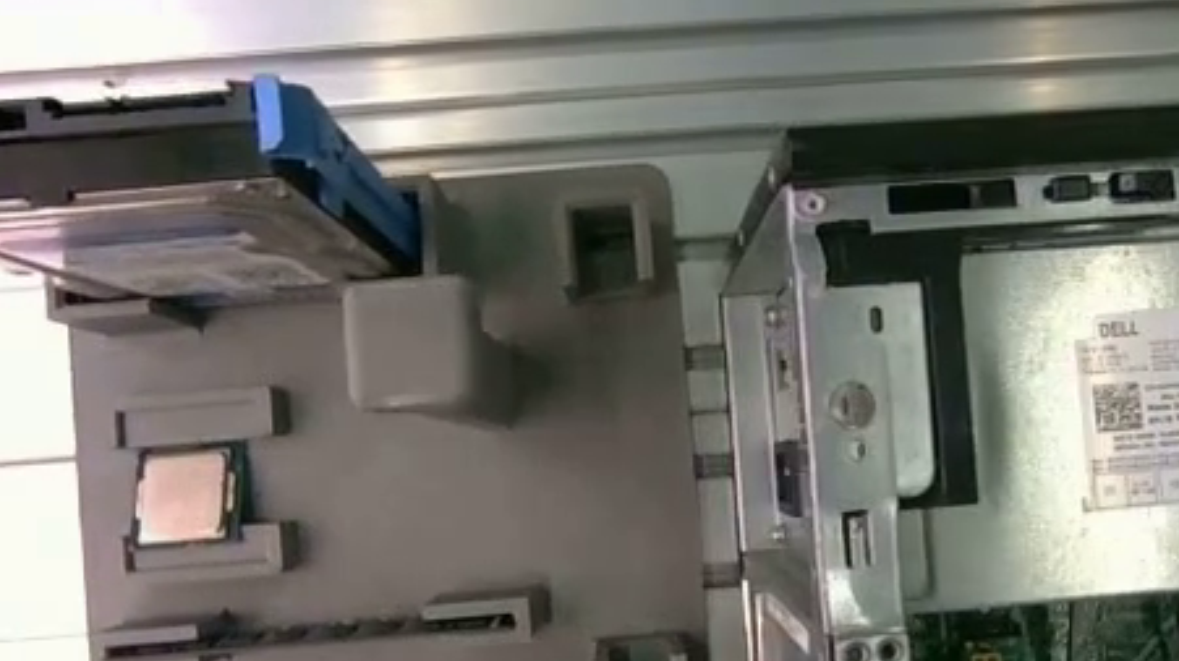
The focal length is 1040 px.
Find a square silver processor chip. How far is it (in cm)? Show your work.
Location: (184, 489)
Opposite edges: (137, 496), (236, 496)
Span in the image = 236 - 137 = 99 px
Real span ≈ 3.4 cm
Depth = focal length × real span / span in the image = 1040 × 3.4 / 99 = 35.7 cm
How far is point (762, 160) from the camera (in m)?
0.382
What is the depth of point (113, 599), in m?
0.362
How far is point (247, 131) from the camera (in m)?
0.222
